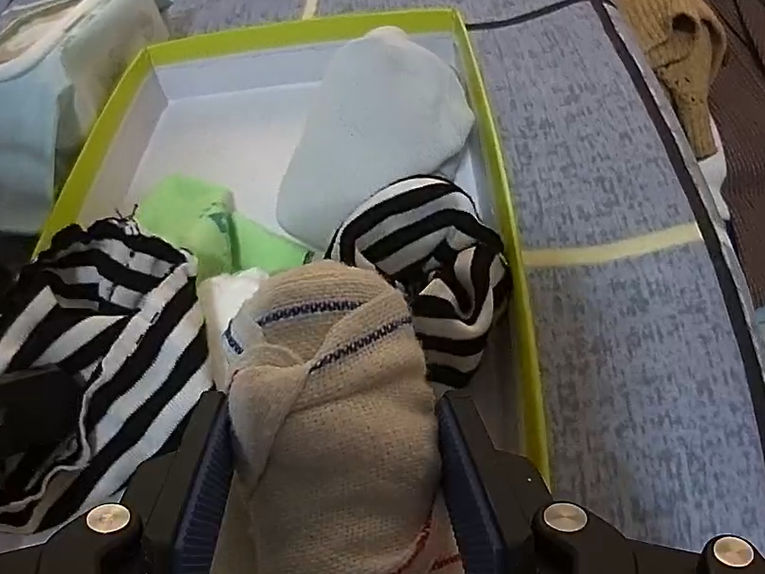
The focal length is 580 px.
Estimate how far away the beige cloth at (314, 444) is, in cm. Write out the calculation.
Real size ≈ 4.0 cm
Endpoints: (237, 457), (436, 424)
Size in the image = √((436 − 237)² + (457 − 424)²) = 202 px
Depth = focal length × real size / size in the image = 580 × 4.0 / 202 = 11.5 cm
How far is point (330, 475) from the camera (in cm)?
10.2
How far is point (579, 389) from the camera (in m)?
0.15
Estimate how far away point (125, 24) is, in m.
0.25
